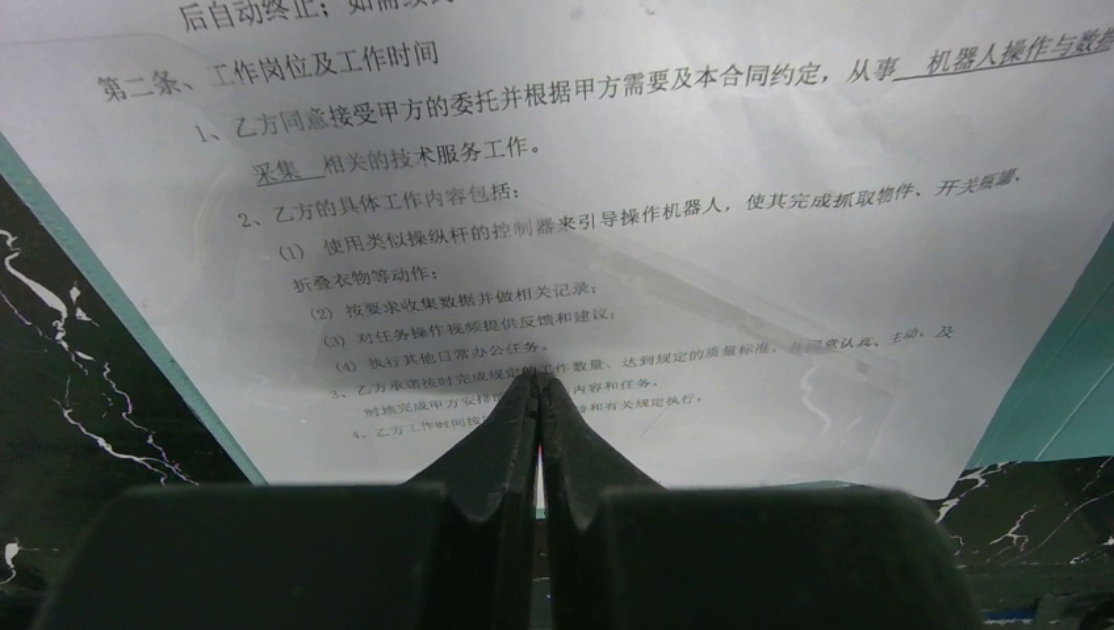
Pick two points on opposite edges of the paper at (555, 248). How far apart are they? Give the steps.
Physical size ≈ 22.1 cm
Opposite edges: (70, 248), (1096, 248)
Size in pixels = 1096 - 70 = 1026 px
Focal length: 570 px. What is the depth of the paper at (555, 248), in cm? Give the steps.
Distance = focal length * physical size / size in pixels = 570 * 22.1 / 1026 = 12.3 cm
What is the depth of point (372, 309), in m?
0.126
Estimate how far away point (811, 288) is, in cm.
13.1
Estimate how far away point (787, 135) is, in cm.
10.5
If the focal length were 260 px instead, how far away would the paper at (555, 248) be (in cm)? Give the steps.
Distance = focal length * physical size / size in pixels = 260 * 22.1 / 1026 = 5.6 cm
